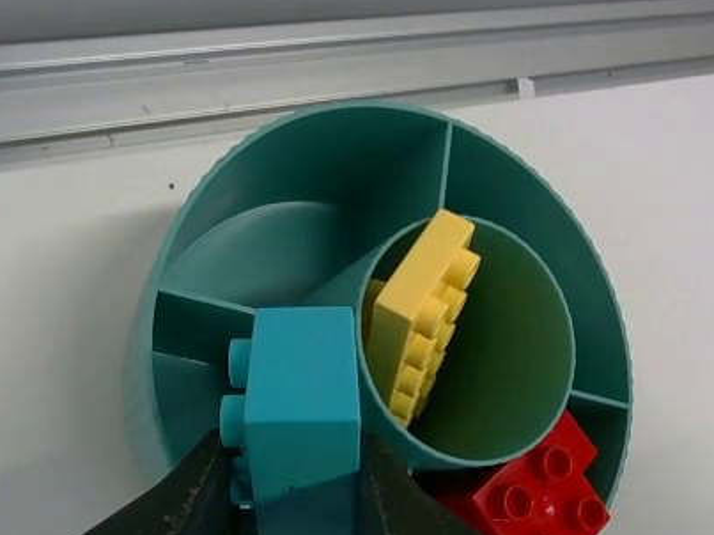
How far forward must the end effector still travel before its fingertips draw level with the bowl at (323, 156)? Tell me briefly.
Around 10.9 centimeters forward.
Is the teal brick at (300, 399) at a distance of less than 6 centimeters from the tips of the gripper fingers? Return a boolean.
True
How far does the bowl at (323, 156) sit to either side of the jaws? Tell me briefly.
Roughly 0.6 centimeters right for the bowl at (323, 156).
